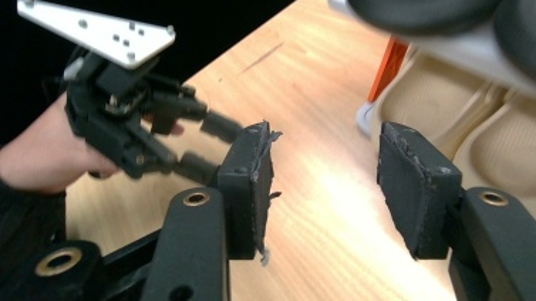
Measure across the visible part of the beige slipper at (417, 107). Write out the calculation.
Physical size ≈ 7.9 cm
Edges: (383, 92), (469, 130)
Size in the image = √((469 − 383)² + (130 − 92)²) = 94 px
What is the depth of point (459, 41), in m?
0.16
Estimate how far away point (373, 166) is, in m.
0.32
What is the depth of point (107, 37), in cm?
21.1
